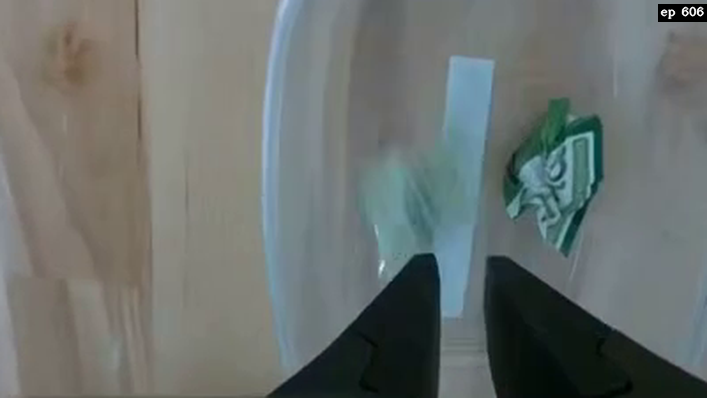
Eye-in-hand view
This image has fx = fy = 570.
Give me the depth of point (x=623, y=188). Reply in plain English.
Its depth is about 6.7 inches.

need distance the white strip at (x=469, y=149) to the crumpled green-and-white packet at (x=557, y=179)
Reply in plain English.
Around 1.1 inches, point to point.

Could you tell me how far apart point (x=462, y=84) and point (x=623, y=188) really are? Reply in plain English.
Straight line: 2.4 inches.

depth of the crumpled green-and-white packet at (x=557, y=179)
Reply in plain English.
It's roughly 6.1 inches from the lens.

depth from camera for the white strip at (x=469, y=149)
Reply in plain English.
6.6 inches from the camera.

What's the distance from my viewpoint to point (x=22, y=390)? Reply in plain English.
Estimated at 9.5 inches.

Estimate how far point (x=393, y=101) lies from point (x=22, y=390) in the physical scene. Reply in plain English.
My estimate is 7.5 inches.

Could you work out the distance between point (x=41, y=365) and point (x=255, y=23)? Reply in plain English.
approx 6.3 inches

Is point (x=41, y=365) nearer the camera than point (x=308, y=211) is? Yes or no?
No

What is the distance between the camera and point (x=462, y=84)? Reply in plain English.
Close to 6.3 inches.

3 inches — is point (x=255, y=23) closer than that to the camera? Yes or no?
No

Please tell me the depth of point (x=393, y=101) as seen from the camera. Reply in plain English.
Roughly 6.4 inches.

